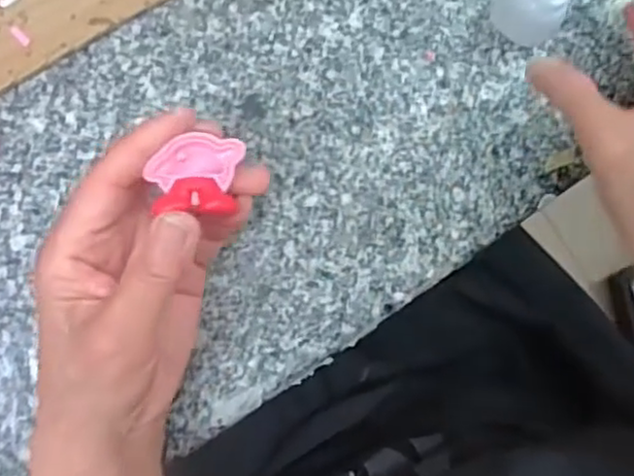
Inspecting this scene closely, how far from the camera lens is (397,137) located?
36.1cm

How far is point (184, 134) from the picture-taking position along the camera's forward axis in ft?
0.882

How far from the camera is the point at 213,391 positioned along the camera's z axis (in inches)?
14.22

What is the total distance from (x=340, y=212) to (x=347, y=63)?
0.269 ft

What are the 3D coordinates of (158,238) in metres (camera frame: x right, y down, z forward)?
(-0.059, -0.002, 0.259)

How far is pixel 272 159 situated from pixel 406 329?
0.601ft

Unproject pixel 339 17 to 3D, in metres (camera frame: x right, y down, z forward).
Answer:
(0.013, -0.124, 0.357)

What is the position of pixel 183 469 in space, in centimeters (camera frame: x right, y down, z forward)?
(-8.1, 14.0, 45.0)

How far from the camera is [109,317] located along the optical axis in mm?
263

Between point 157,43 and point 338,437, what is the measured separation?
0.908 ft

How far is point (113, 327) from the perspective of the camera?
0.261m

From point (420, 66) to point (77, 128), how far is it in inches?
7.38

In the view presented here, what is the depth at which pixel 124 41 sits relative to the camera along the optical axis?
35.4 centimetres

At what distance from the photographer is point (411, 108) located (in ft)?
1.183

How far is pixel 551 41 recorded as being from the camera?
363mm

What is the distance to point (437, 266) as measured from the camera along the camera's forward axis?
36.4cm
